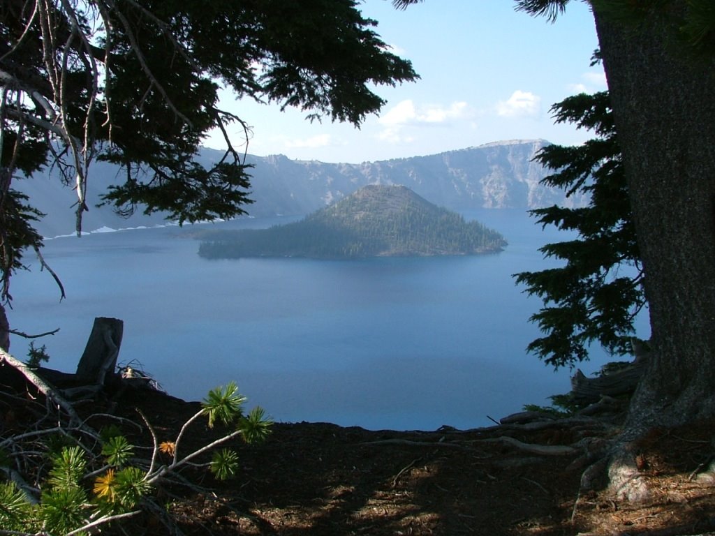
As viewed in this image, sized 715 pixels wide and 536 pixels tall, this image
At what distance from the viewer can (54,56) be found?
261 centimetres

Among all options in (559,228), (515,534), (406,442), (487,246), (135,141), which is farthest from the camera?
(487,246)

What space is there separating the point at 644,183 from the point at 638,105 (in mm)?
376

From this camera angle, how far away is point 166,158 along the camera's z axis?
166 inches

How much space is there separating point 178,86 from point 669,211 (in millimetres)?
2800

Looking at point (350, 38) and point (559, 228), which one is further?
point (559, 228)

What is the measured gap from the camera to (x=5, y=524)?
1.26m

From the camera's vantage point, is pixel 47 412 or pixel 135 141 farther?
pixel 135 141

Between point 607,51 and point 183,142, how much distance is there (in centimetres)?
277

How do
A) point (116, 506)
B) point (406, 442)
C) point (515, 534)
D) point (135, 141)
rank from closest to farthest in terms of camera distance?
1. point (116, 506)
2. point (515, 534)
3. point (406, 442)
4. point (135, 141)

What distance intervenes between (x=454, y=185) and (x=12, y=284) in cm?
1765

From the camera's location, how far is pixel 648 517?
93.3 inches

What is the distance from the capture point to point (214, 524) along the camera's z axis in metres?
2.31

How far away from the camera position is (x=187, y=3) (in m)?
3.38

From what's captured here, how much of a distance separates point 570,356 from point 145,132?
4373 millimetres

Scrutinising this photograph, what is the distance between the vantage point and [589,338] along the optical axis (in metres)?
5.48

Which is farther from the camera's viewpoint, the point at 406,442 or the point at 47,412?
the point at 406,442

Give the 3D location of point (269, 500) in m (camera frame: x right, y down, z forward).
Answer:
(-0.38, 1.02, 2.60)

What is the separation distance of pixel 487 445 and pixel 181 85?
9.19ft

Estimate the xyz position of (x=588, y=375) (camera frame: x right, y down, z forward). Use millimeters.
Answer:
(3148, 1458, 8070)

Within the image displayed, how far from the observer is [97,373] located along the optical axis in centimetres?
367

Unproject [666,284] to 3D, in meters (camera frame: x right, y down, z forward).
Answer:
(1.47, 0.08, 2.82)

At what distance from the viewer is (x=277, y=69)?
4434 mm
